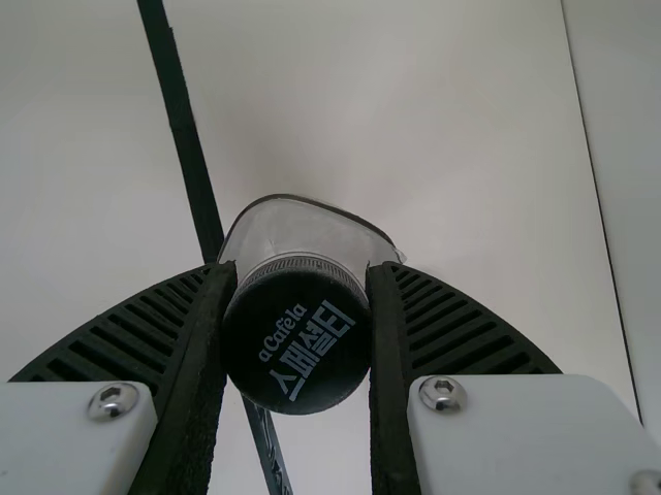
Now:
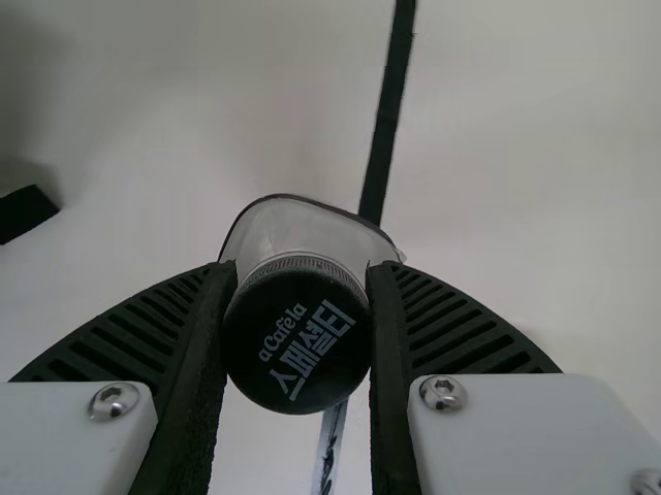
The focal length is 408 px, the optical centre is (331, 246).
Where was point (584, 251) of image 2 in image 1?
[435, 170]
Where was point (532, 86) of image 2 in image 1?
[313, 27]
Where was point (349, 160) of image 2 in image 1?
[164, 183]
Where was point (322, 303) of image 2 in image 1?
moved
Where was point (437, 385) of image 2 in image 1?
on the gripper
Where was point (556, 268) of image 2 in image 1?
[415, 199]
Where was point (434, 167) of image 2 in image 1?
[250, 153]
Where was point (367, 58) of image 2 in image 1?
[135, 74]
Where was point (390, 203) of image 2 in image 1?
[223, 207]
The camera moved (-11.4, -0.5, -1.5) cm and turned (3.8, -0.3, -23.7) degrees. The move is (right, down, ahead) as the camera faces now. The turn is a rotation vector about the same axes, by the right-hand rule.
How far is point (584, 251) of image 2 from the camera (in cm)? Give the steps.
Match in image 1: (435, 170)
Lens distortion: small
Corrected for the turn = (435, 170) rotated by (-3.8, 0.3, 23.7) degrees = (453, 245)
Disparity in x = 453 - 584 = -131 px
Pixels from centre = 453 - 331 = 122 px
Depth = (focal length × move right - pixels from centre × move ahead) / disparity = (408 × (-11.4) - 122 × (-1.5)) / (-131) = (-4651.2 - (-183)) / (-131) = -4468.2 / (-131) = 34.1 cm
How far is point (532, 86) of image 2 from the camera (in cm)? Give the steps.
Match in image 1: (313, 27)
Lens distortion: small
Corrected for the turn = (313, 27) rotated by (-3.8, 0.3, 23.7) degrees = (397, 71)
Disparity in x = 397 - 532 = -135 px
Pixels from centre = 397 - 331 = 66 px
Depth = (focal length × move right - pixels from centre × move ahead) / disparity = (408 × (-11.4) - 66 × (-1.5)) / (-135) = (-4651.2 - (-99)) / (-135) = -4552.2 / (-135) = 33.7 cm
